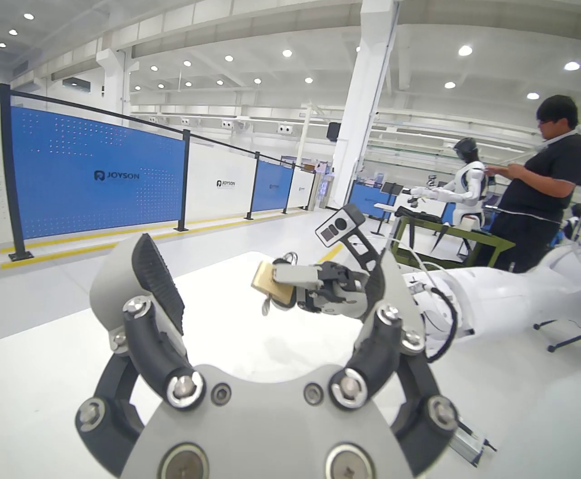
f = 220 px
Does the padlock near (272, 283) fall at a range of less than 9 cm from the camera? No
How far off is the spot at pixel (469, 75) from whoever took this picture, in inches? 208 in
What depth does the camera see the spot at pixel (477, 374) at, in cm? 130 cm
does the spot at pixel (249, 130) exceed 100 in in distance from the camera Yes
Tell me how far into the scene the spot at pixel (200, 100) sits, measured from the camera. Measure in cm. 752 cm
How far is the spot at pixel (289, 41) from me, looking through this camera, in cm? 592 cm
